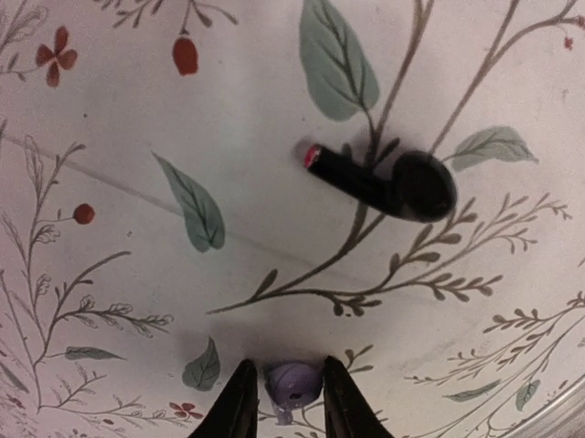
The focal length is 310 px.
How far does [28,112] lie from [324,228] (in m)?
0.08

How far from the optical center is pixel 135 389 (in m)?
0.10

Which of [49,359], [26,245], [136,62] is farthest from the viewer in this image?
[49,359]

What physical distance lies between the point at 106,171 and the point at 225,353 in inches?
2.52

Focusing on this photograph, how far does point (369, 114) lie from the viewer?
61 millimetres

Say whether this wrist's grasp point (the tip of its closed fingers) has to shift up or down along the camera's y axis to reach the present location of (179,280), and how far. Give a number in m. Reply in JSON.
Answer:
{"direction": "up", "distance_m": 0.034}

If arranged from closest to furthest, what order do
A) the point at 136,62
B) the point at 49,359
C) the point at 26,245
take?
the point at 136,62 < the point at 26,245 < the point at 49,359

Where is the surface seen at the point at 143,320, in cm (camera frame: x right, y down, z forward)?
(-4.6, 3.3, 8.6)

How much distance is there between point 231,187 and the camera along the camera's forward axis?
6.8 cm

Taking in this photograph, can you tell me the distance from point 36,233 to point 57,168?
26 mm

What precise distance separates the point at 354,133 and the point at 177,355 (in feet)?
0.28

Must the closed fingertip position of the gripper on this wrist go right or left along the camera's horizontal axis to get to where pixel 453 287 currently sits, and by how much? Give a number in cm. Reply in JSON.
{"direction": "right", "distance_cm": 4.6}

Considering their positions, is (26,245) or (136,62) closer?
(136,62)

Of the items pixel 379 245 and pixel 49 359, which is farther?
pixel 49 359

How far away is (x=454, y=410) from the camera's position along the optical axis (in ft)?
0.35

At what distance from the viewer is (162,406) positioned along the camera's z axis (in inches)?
4.25

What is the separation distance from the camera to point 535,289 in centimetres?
7.9

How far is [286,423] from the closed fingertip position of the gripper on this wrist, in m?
0.03

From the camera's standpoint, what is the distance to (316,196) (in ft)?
0.22

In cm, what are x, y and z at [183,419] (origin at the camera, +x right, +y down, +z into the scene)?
(-4.7, 9.0, 11.2)

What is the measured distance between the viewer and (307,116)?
0.201 ft

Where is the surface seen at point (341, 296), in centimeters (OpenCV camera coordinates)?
(1.4, 2.1, 8.0)

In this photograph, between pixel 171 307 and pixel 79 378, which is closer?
pixel 171 307

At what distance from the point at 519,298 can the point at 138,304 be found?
121mm

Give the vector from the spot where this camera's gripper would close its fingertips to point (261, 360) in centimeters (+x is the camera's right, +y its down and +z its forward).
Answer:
(-0.9, -0.6, -0.2)

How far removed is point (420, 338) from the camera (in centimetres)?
8.6

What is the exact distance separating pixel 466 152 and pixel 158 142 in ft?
0.23
